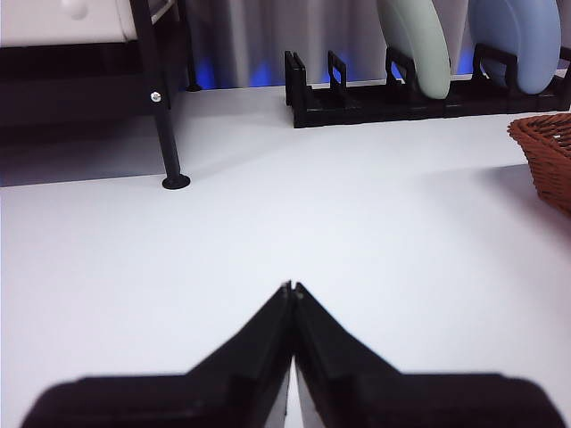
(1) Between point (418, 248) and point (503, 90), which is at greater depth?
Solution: Point (503, 90) is the farther one.
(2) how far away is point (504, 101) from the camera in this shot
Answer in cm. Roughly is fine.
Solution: It's about 57 centimeters away.
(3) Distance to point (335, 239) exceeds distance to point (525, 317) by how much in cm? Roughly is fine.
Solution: 7 centimeters farther.
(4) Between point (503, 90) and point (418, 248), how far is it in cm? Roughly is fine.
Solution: Best guess: 41 centimeters.
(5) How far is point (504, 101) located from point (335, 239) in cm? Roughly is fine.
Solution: About 40 centimeters apart.
